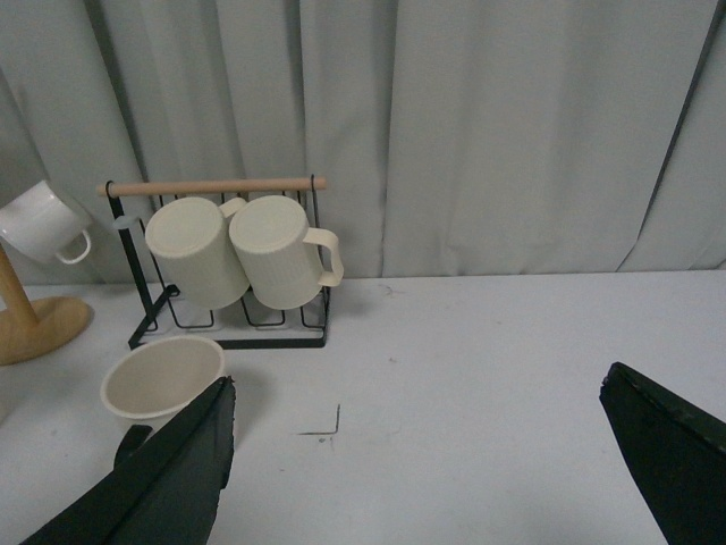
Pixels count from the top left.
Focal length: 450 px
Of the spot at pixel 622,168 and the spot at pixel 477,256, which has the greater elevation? spot at pixel 622,168
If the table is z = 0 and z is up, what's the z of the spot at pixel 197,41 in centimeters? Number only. 30.9
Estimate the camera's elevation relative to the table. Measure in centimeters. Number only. 33.0
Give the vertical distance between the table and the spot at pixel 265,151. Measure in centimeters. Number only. 19.4
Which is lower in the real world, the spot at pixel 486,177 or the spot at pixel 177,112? spot at pixel 486,177
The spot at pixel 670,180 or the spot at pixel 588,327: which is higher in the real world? spot at pixel 670,180
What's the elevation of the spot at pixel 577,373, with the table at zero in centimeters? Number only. 0.0
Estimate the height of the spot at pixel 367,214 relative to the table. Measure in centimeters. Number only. 10.6
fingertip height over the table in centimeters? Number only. 25.9
